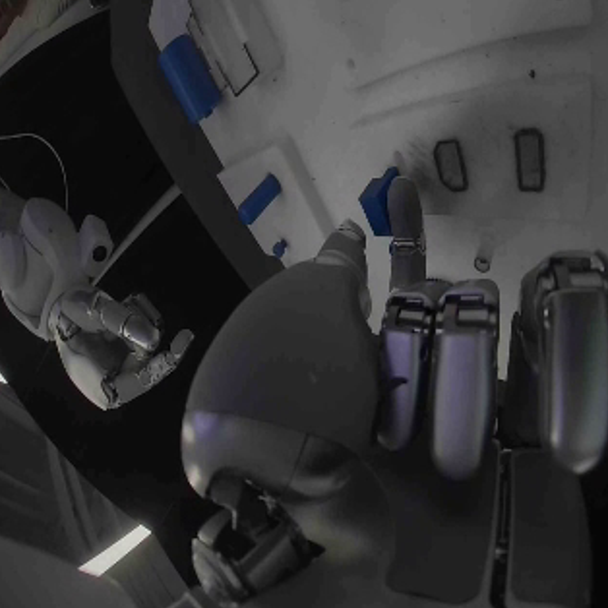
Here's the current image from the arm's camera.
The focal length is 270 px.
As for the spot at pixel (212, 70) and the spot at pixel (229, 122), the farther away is the spot at pixel (229, 122).
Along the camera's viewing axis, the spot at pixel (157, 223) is one hundred sixteen centimetres out.
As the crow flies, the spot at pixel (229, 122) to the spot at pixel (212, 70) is five centimetres.
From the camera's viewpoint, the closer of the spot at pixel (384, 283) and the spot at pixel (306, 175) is the spot at pixel (306, 175).
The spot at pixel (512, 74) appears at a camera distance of six centimetres.
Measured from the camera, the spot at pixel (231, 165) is twenty-six centimetres away.
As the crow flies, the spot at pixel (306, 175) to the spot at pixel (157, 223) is one hundred twenty-one centimetres.
